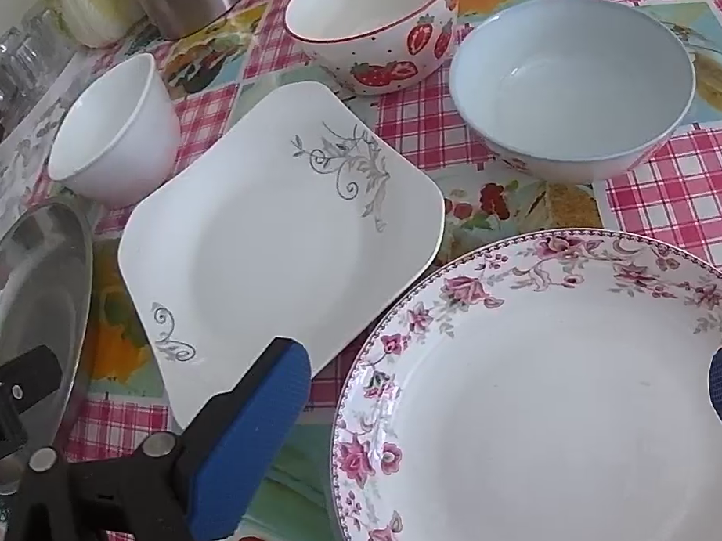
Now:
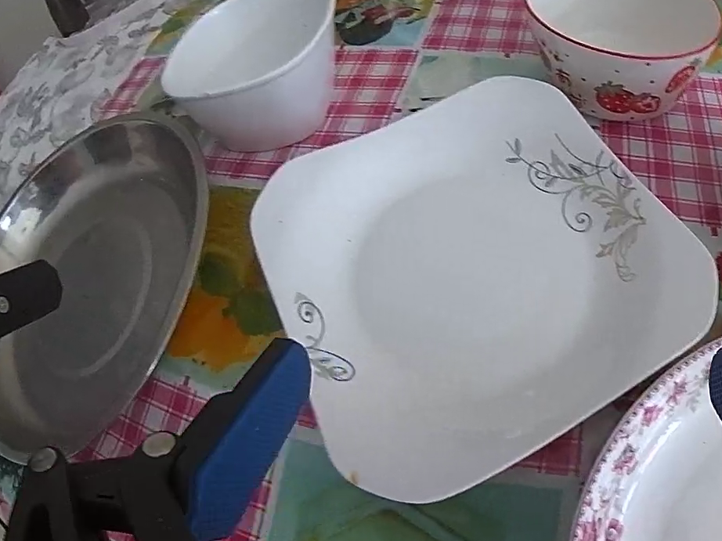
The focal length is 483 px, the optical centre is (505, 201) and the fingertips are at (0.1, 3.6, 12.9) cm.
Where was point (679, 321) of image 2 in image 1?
[411, 256]
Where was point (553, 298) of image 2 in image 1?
[330, 261]
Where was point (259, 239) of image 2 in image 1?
[124, 272]
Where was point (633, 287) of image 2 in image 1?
[385, 236]
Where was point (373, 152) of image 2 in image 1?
[194, 180]
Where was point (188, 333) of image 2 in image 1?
[103, 359]
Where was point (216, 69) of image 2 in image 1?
[90, 148]
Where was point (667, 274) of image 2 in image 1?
[406, 218]
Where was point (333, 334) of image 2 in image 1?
[179, 327]
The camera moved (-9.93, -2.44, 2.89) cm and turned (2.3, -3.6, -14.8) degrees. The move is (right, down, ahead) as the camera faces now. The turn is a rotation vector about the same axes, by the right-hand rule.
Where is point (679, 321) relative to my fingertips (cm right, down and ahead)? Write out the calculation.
Same point in image 1: (411, 256)
Lens distortion: significant, but it mostly cancels in the depth
Corrected for the turn = (411, 256) rotated by (-2.3, 3.6, 14.8) degrees = (428, 253)
Disparity in x = 428 - 679 = -251 px
Pixels from centre = 428 - 505 = -77 px
Depth = (focal length * move right - pixels from centre * move ahead) / disparity = (483 * (-9.93) - (-77) * 2.89) / (-251) = (-4796.19 - (-222.53)) / (-251) = -4573.66 / (-251) = 18.2 cm
Right of the camera ≈ 7.0 cm
Down from the camera ≈ 4.8 cm
Offset = (right, down, depth) - fingertips = (7.0, 4.8, 18.2) - (0.1, 3.6, 12.9) = (6.9, 1.2, 5.3) cm
Between the fingers? no
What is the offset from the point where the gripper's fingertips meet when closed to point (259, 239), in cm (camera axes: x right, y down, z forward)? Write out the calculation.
Same point in image 1: (124, 272)
Lens distortion: too large to triangulate
Depth by eye ≈ 19.4 cm
Right of the camera ≈ -10.9 cm
Down from the camera ≈ 1.7 cm
Offset = (right, down, depth) - fingertips = (-10.9, 1.7, 19.4) - (0.1, 3.6, 12.9) = (-11.0, -1.9, 6.5) cm
Between the fingers? no
